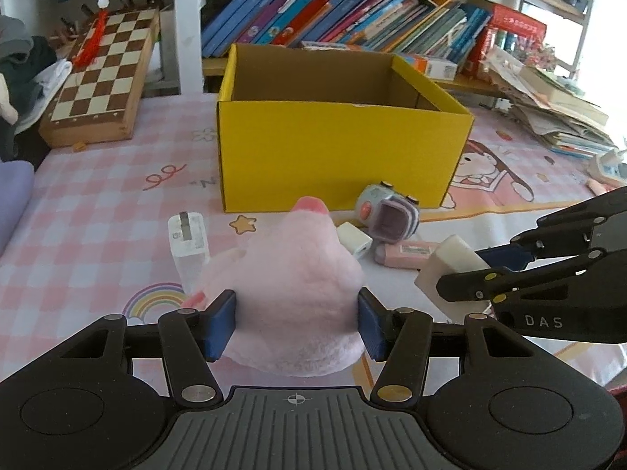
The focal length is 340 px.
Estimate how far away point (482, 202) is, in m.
0.382
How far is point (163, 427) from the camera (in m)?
0.049
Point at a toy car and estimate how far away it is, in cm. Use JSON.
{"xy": [389, 213], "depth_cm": 28.5}
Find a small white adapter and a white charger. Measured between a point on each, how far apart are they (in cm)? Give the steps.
Small white adapter: at (354, 238), depth ≈ 28.4 cm
White charger: at (187, 250), depth ≈ 22.6 cm
Offset across the image ≈ 12.6 cm
Depth offset = 28.4 - 22.6 = 5.8 cm
Total distance = √(offset across the image² + depth offset²) = √(12.6² + 5.8²) = 13.9 cm
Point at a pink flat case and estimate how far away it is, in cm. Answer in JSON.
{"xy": [406, 254], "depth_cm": 28.4}
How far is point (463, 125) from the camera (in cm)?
28.9
